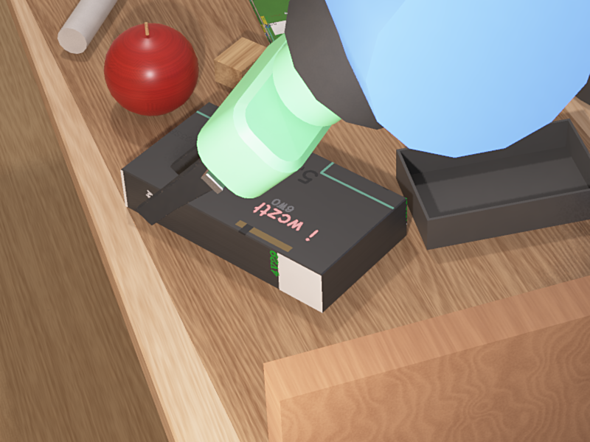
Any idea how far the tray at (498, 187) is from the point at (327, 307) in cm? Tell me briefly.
The point at (327, 307) lies at a distance from the tray at (498, 187) of about 16.9 centimeters.
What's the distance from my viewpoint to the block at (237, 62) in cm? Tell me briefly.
The camera sees the block at (237, 62) at a depth of 131.3 centimeters.
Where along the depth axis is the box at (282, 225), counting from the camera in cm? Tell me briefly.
The range from the camera to the box at (282, 225) is 115.2 centimeters.
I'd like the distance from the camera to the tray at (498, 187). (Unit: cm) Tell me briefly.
The z-distance from the camera to the tray at (498, 187) is 122.3 centimeters.
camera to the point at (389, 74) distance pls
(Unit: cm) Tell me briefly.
The camera is separated from the point at (389, 74) by 73.9 centimeters.
